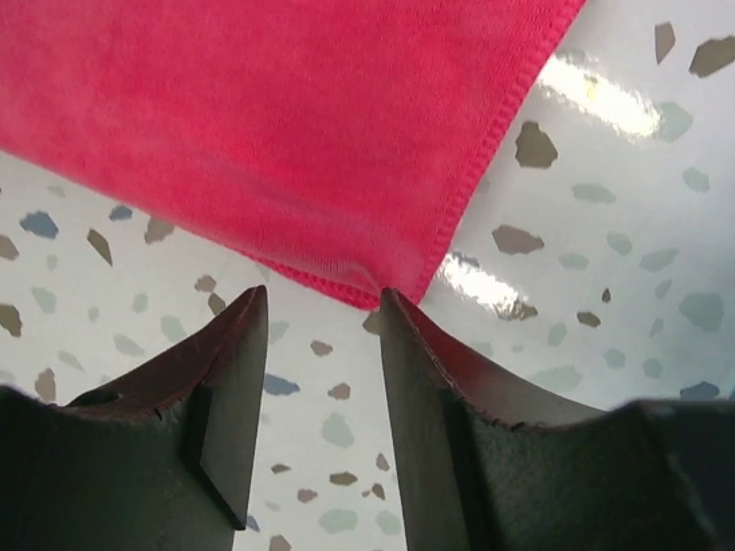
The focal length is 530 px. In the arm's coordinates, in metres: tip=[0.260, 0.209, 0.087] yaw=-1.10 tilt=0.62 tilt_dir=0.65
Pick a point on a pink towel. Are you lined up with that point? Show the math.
Pink towel: pixel (297, 82)
Spot straight below the gripper: (342, 245)
Offset right in the picture: about -0.018 m
Offset up in the picture: about 0.061 m
Picture right, in the arm's axes = (cos(yaw), sin(yaw)) = (cos(-1.10), sin(-1.10)) = (0.454, -0.891)
Picture up, in the arm's axes = (-sin(yaw), cos(yaw)) = (0.891, 0.454)
Move = offset right * picture right + offset up * picture up = -0.018 * (0.454, -0.891) + 0.061 * (0.891, 0.454) = (0.046, 0.044) m
New position = tip + move = (0.260, 0.209) + (0.046, 0.044) = (0.306, 0.253) m
Length of the move = sqrt(0.046^2 + 0.044^2) = 0.064 m
Lined up (within 0.02 m)? 0.064 >= 0.02, so no
